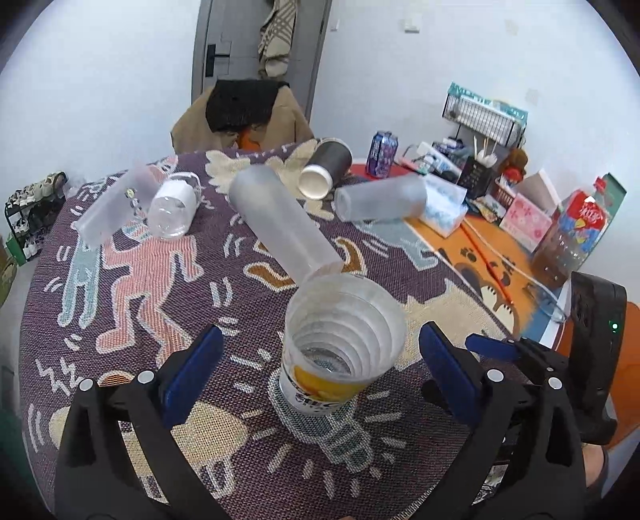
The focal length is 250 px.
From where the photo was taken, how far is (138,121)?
109.1 centimetres

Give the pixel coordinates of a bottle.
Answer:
[572, 236]

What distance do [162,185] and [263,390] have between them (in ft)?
1.065

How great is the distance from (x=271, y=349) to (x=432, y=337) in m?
0.174

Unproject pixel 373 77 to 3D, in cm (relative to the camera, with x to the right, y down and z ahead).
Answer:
(29.3, -97.4, 105.4)

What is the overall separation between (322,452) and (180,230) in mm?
323

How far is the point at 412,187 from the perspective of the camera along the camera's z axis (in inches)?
15.60

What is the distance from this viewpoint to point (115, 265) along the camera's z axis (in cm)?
25.5

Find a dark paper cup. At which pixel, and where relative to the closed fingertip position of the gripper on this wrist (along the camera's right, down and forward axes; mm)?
(326, 168), offset (12, -193, 296)

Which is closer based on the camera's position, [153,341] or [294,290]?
[153,341]

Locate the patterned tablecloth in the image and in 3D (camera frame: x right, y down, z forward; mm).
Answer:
(159, 280), at (-199, 30, 259)

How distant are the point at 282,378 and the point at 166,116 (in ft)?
5.699

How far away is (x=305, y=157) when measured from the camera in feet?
1.696

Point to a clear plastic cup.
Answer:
[343, 343]

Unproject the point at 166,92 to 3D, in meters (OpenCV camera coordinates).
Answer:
(-0.975, -1.041, 1.074)

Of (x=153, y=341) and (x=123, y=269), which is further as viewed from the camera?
(x=123, y=269)

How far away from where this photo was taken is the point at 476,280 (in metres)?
0.369

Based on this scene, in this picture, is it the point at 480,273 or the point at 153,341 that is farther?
the point at 480,273

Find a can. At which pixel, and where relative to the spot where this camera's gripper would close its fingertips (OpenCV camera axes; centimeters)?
(381, 154), offset (14.8, -27.9, 41.1)

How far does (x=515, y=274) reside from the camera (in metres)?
0.409

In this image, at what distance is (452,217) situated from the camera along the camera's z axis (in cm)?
41.5

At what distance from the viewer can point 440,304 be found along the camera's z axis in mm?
306
